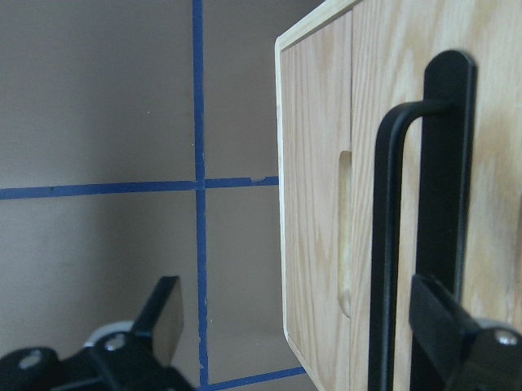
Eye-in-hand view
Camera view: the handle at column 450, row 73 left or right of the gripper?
right

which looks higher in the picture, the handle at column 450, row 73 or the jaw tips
the handle at column 450, row 73

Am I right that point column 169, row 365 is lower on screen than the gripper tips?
yes

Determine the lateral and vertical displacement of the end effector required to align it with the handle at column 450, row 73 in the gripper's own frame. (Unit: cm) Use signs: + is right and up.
[7.0, 8.8]

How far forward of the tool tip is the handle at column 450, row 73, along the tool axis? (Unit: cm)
3.2

